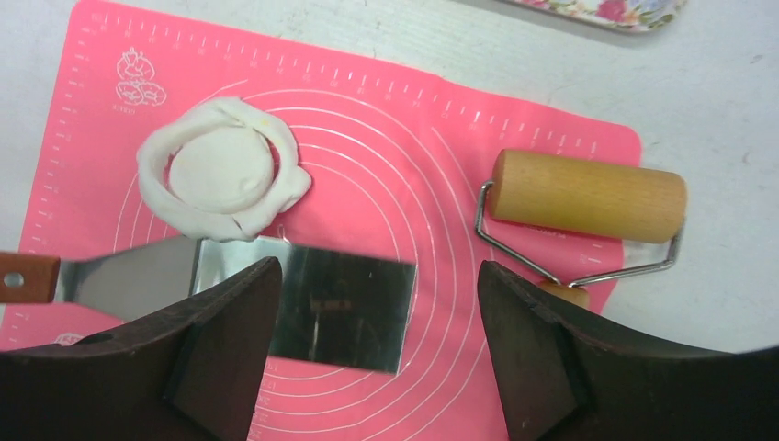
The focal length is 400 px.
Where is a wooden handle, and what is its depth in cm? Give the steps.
Position in the image: (28, 271)
Edge pixels: (30, 254), (30, 302)
Apparent size = 302 − 254 = 48 px
Actual size ≈ 2.2 cm
Distance = focal length × actual size / apparent size = 400 × 2.2 / 48 = 18.3 cm
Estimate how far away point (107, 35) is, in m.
0.277
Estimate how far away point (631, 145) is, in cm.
23.6
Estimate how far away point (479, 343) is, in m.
0.249
